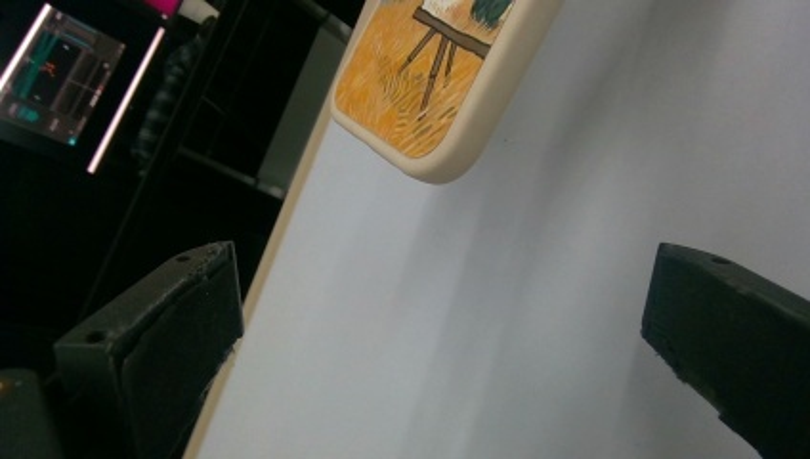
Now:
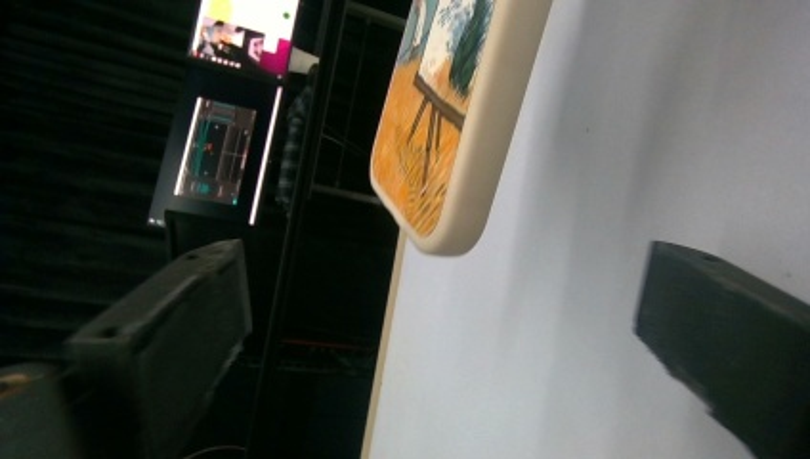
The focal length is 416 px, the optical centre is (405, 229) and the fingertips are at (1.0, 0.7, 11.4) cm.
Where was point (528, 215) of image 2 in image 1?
[435, 204]
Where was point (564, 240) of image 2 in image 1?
[469, 230]
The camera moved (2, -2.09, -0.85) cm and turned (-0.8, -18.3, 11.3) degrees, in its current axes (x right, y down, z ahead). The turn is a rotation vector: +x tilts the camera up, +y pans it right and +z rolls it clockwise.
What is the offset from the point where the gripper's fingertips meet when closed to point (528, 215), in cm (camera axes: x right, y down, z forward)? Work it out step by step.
Same point in image 1: (435, 204)
Lens distortion: small
Corrected for the turn = (435, 204) rotated by (0.8, 18.3, -11.3) degrees = (569, 176)
Shift in x = 569 - 528 = 41 px
Pixels from centre = 569 - 405 = 164 px
Depth = (focal length * move right - pixels from centre * move ahead) / shift = (416 * 2 - 164 * (-0.85)) / 41 = (832 - (-139.4)) / 41 = 971.4 / 41 = 23.7 cm
Right of the camera = (x - centre x) * depth / focal length = (528 - 405) * 23.7 / 416 = 7.0 cm
Down from the camera = (y - centre y) * depth / focal length = (215 - 229) * 23.7 / 416 = -0.8 cm
From the fingertips = (right, down, depth) - fingertips = (7.0, -0.8, 23.7) - (1.0, 0.7, 11.4) = (6.0, -1.5, 12.3) cm
Between the fingers? no
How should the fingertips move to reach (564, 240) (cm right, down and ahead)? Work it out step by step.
Same point in image 1: (469, 230)
Lens distortion: small
Corrected for the turn = (469, 230) rotated by (0.8, 18.3, -11.3) degrees = (615, 196)
Shift in x = 615 - 564 = 51 px
Pixels from centre = 615 - 405 = 210 px
Depth = (focal length * move right - pixels from centre * move ahead) / shift = (416 * 2 - 210 * (-0.85)) / 51 = (832 - (-178.5)) / 51 = 1010.5 / 51 = 19.8 cm
Right of the camera = (x - centre x) * depth / focal length = (564 - 405) * 19.8 / 416 = 7.6 cm
Down from the camera = (y - centre y) * depth / focal length = (240 - 229) * 19.8 / 416 = 0.5 cm
From the fingertips = (right, down, depth) - fingertips = (7.6, 0.5, 19.8) - (1.0, 0.7, 11.4) = (6.6, -0.2, 8.4) cm
Between the fingers? no
